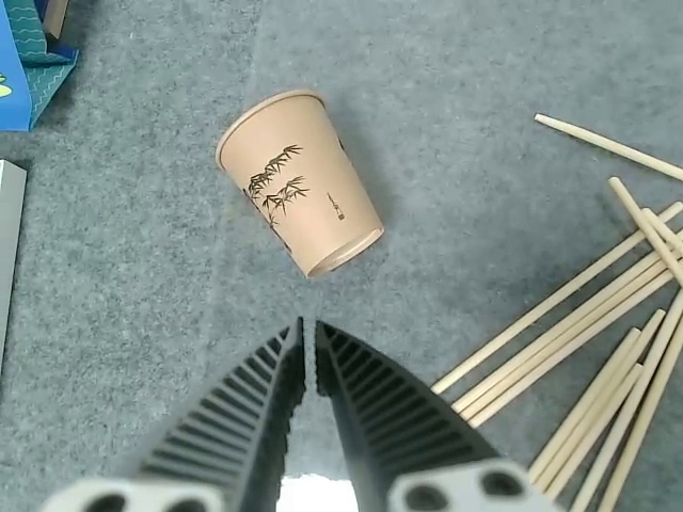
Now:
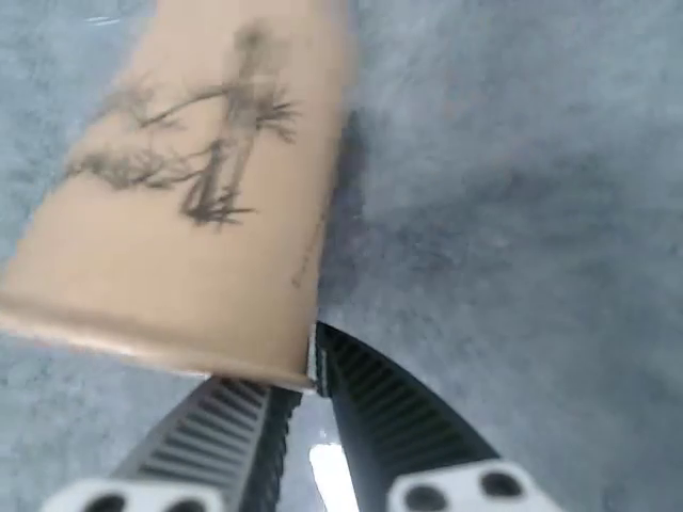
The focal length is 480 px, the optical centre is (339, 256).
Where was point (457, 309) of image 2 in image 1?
[421, 136]
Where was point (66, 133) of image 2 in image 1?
[256, 23]
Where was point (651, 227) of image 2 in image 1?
[517, 116]
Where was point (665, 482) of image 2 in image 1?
[498, 231]
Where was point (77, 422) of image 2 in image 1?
[211, 158]
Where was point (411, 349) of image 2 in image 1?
[395, 151]
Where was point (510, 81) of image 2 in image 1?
[472, 44]
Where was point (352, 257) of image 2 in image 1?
[379, 104]
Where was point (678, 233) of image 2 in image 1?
[529, 120]
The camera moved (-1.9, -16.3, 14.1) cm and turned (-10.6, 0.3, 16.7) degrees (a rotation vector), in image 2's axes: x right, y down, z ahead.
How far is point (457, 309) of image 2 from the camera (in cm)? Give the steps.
Same point in image 1: (421, 136)
Lens distortion: small
With the camera's turn undone = (421, 136) rotated by (10.6, -0.3, -16.7) degrees = (370, 17)
Parallax in y = 17 − 309 = -292 px
Pixels from centre = 17 − 256 = -239 px
Depth = (focal length × move down − pixels from centre × move ahead) / parallax = (480 × (-16.3) − (-239) × 14.1) / (-292) = (-7824 − (-3369.9)) / (-292) = -4454.1 / (-292) = 15.3 cm
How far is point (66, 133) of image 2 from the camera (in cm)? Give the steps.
Same point in image 1: (256, 23)
Lens distortion: small
With the camera's turn undone = (256, 23) rotated by (10.6, -0.3, -16.7) degrees = (160, -58)
Parallax in y = -58 − 133 = -191 px
Pixels from centre = -58 − 256 = -314 px
Depth = (focal length × move down − pixels from centre × move ahead) / parallax = (480 × (-16.3) − (-314) × 14.1) / (-191) = (-7824 − (-4427.4)) / (-191) = -3396.6 / (-191) = 17.8 cm
